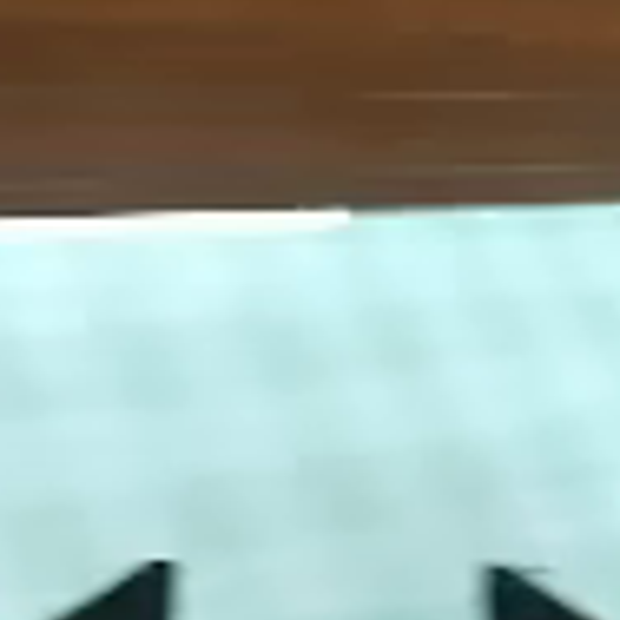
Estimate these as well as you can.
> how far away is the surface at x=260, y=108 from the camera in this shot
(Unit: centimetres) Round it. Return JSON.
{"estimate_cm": 86}
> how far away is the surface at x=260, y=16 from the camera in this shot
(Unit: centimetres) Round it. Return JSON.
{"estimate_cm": 90}
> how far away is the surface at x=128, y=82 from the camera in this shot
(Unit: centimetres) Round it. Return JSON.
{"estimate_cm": 82}
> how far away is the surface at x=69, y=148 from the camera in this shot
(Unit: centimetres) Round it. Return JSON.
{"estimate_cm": 77}
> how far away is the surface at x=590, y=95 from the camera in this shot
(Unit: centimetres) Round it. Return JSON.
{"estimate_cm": 102}
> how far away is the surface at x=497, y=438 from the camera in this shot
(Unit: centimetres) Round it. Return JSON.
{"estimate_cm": 82}
